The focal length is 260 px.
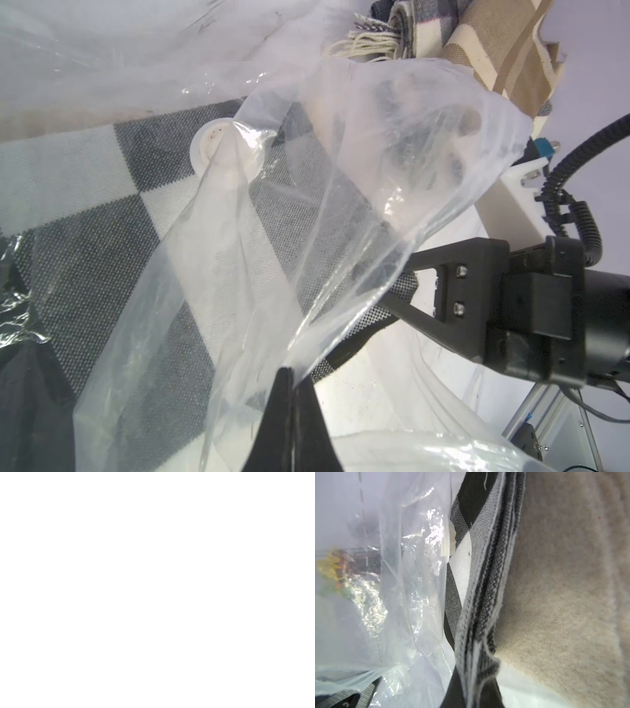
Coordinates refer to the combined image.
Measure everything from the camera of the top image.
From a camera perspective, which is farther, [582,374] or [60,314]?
[60,314]

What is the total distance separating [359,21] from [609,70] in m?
0.45

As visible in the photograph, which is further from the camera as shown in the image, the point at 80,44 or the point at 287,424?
the point at 80,44

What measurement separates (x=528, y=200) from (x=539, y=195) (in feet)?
0.04

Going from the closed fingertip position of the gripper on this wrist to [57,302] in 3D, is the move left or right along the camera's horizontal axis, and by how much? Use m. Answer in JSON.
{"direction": "left", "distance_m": 0.185}

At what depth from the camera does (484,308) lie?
0.16 metres

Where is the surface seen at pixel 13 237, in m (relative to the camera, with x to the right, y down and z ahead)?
(-0.218, 0.001, 0.175)

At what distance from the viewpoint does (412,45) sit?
0.34 m

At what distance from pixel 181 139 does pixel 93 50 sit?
9.4 cm

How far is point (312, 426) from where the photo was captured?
0.07 metres

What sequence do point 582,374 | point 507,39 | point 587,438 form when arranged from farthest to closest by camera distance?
point 587,438
point 507,39
point 582,374

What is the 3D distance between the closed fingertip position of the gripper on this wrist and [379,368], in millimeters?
277

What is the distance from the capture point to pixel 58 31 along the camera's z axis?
0.20 meters

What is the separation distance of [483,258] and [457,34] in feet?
1.04

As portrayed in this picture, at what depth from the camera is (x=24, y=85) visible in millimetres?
185

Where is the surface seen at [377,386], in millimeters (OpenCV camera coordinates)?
(76, 174, 335)

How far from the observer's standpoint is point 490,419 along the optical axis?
0.45 m

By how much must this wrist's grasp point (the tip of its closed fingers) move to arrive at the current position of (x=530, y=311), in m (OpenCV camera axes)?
(0.118, -0.012, 0.050)

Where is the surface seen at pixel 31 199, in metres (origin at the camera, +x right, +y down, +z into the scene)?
(-0.213, -0.026, 0.183)

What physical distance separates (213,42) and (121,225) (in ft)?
0.64

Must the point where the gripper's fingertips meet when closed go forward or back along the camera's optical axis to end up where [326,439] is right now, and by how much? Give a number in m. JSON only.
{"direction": "back", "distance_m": 0.031}

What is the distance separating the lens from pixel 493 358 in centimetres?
15.5

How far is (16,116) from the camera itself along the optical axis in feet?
0.59

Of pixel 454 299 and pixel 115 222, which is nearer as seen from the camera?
pixel 454 299

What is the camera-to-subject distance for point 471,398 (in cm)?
43.1

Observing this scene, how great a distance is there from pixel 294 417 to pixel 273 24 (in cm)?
36.6

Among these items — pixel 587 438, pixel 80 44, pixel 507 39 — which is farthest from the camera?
pixel 587 438
